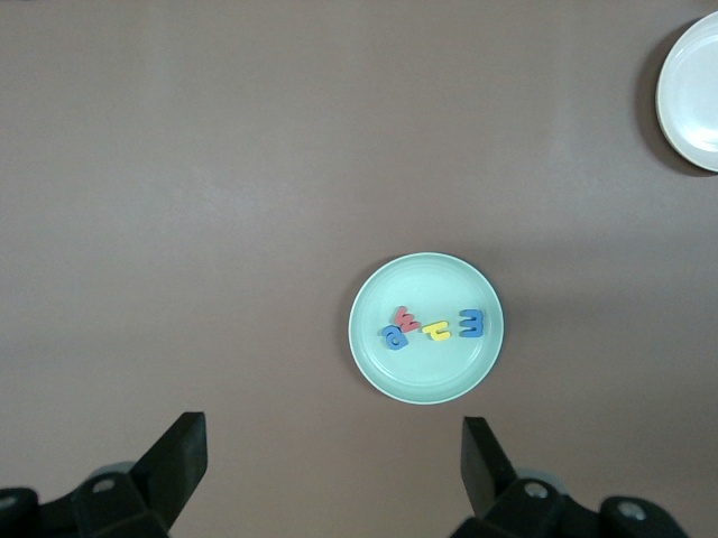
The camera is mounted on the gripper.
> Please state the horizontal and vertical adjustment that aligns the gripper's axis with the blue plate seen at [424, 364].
The alignment correction needed for the blue plate seen at [424, 364] in the gripper frame is 9 centimeters to the right and 10 centimeters down.
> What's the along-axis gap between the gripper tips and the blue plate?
Depth-wise, along the approach, the blue plate lies in front of the fingers by 41 centimeters.
